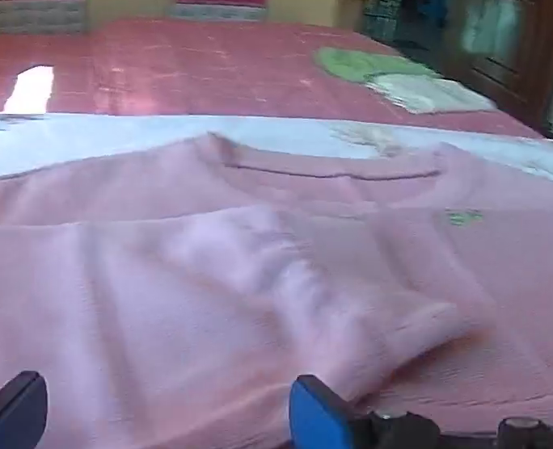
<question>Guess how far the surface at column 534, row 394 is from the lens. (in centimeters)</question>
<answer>23 cm</answer>
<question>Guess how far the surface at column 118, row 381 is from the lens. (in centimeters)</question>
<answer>20 cm</answer>
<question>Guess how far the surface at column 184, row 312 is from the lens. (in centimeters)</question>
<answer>24 cm</answer>
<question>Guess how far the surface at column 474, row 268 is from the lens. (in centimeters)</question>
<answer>30 cm</answer>
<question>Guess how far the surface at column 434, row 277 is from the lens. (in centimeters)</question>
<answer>29 cm</answer>
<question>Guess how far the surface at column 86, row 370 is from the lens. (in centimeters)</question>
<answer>20 cm</answer>
